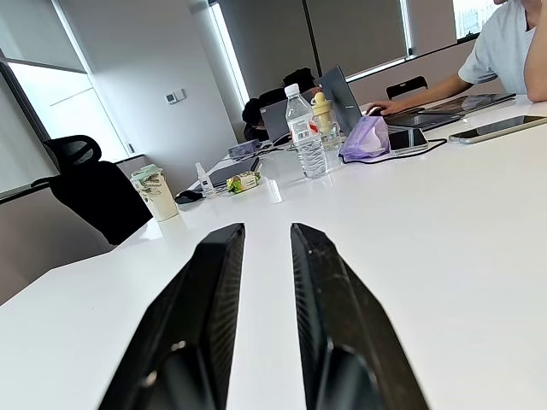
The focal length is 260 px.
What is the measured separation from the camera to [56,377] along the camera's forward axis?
0.29 meters

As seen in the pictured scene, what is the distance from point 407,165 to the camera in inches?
20.64

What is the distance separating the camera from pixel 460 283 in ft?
0.73

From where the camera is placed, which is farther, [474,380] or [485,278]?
[485,278]

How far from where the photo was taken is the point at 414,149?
58.9cm

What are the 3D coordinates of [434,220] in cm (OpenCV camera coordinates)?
(19.6, 0.2, 31.9)

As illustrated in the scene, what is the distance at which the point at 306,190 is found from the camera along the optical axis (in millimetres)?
606

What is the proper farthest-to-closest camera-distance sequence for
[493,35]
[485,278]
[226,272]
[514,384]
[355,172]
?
[493,35]
[355,172]
[485,278]
[514,384]
[226,272]

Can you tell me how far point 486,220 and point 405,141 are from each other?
41.1 centimetres

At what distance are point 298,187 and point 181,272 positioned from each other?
0.59m

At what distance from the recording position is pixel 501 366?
0.16 m

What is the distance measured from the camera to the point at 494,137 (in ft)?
1.66

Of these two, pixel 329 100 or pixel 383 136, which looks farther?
pixel 329 100

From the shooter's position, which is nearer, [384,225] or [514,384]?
[514,384]

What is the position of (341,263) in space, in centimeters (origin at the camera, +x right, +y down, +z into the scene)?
(1.7, 1.2, 6.8)

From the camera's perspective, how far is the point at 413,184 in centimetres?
43.4

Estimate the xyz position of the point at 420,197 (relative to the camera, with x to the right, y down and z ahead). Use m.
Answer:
(0.215, -0.032, 0.385)

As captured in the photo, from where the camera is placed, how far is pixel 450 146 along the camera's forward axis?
21.26 inches

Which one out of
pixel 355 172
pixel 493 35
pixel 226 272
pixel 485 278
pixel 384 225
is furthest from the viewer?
pixel 493 35

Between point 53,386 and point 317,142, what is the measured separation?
61.0 cm

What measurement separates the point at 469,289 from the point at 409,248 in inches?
3.05

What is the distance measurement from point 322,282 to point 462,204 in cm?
35.2

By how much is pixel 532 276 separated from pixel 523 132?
42.1 cm
